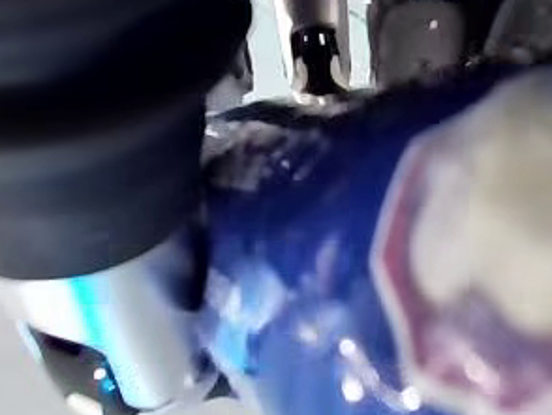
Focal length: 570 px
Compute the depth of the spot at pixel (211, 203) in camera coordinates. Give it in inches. I'd say 5 in.
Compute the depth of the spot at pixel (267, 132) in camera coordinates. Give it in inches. I'd say 4 in.
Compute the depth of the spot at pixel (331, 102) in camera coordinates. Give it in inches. I'd say 4 in.
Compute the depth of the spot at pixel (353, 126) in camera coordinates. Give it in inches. I'd say 3 in.
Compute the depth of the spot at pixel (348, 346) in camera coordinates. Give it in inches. I'd say 3 in.
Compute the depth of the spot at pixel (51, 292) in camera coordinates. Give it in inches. I'd say 5 in.
